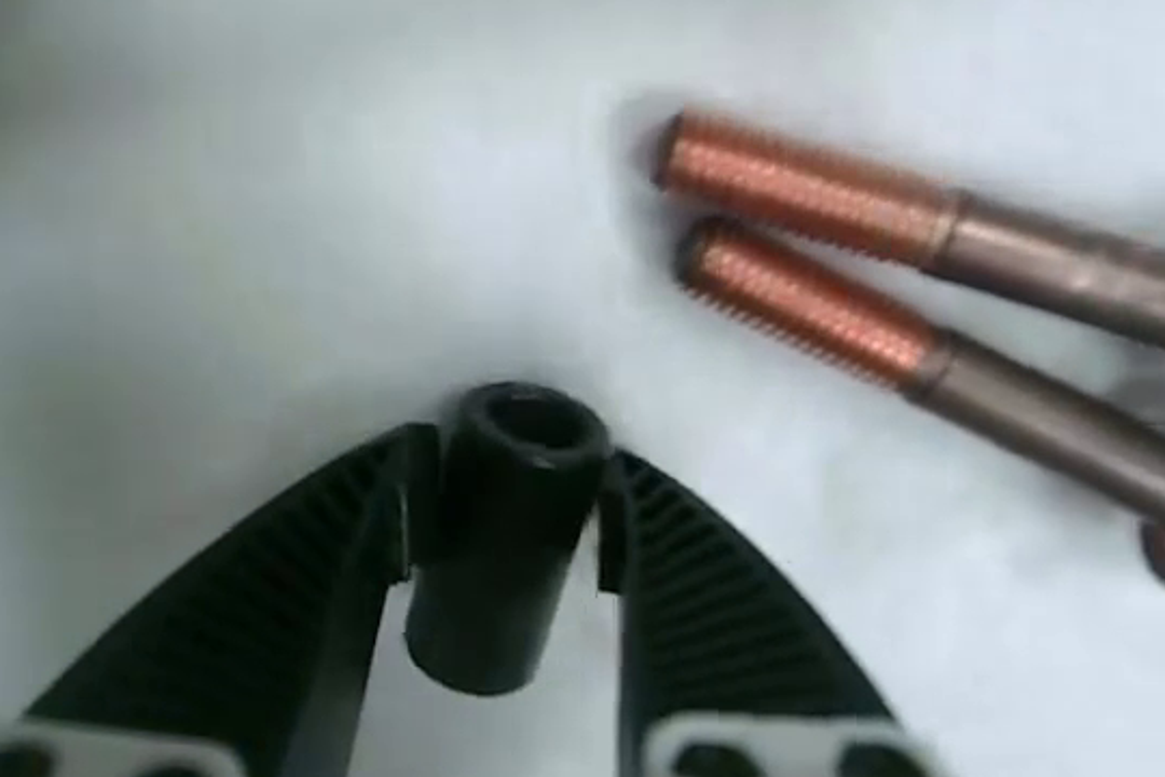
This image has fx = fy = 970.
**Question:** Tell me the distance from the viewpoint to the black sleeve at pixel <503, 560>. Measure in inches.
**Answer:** Looks like 4.4 inches.

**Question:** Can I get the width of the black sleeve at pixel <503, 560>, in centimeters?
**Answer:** It's about 1.8 centimeters across.

